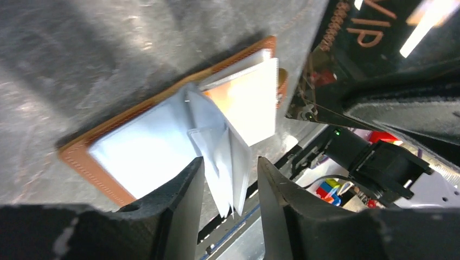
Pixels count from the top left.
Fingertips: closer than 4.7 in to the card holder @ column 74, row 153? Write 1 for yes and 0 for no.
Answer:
1
